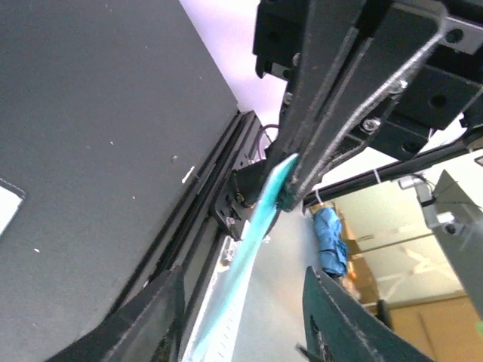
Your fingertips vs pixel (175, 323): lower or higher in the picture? Higher.
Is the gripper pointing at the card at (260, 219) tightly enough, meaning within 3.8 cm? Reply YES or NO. YES.
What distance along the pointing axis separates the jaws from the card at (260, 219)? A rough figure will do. 1 cm.
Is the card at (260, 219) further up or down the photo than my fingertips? Up.
